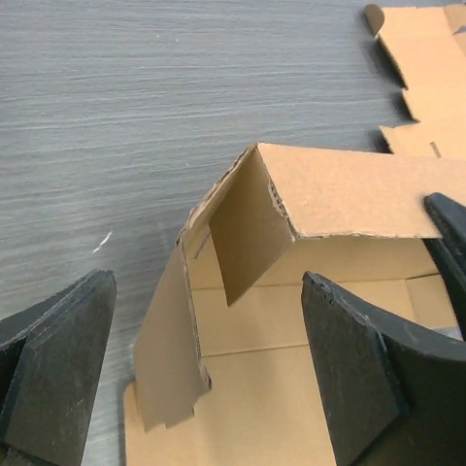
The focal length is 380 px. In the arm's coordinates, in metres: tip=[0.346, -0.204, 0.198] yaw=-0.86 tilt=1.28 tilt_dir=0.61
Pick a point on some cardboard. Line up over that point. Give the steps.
Cardboard: pixel (291, 211)
Where the gripper would land: (141, 337)
Error right in the picture ≈ 0.032 m
Error up in the picture ≈ 0.030 m
Picture right, in the arm's axes = (cos(yaw), sin(yaw)) = (cos(-0.86), sin(-0.86)) = (0.652, -0.758)
Picture up, in the arm's axes = (-sin(yaw), cos(yaw)) = (0.758, 0.652)
Move = error right * picture right + error up * picture up = 0.032 * (0.652, -0.758) + 0.030 * (0.758, 0.652) = (0.044, -0.005) m
New position = tip + move = (0.346, -0.204) + (0.044, -0.005) = (0.390, -0.209) m
Length of the move = sqrt(0.044^2 + (-0.005)^2) = 0.044 m
Already lined up (within 0.02 m)? 0.044 >= 0.02, so no
